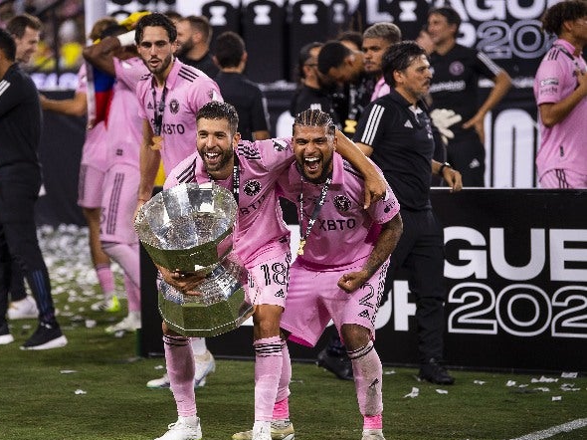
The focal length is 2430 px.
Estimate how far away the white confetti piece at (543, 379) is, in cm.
1480.8
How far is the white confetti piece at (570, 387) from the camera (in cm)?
1437.7
